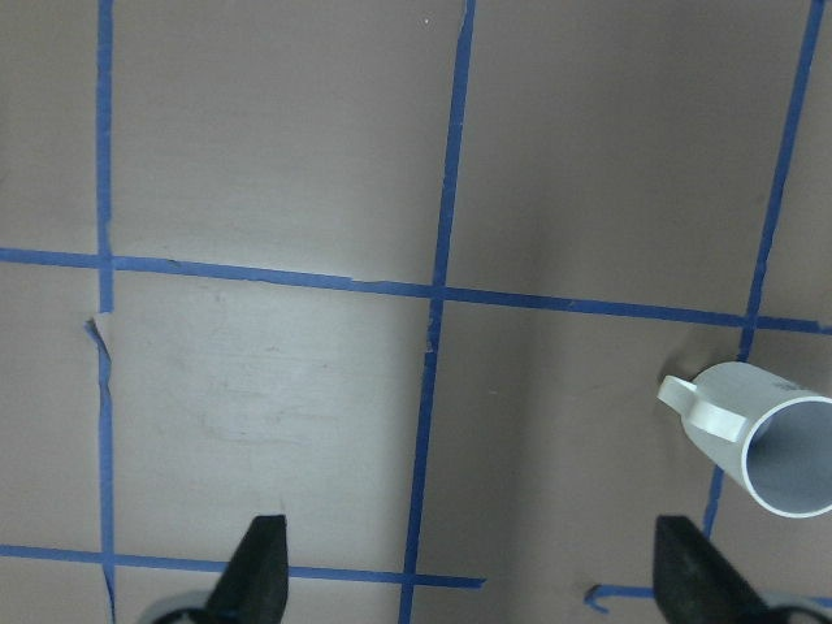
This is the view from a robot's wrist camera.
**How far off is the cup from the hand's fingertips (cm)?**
Approx. 30.4 cm

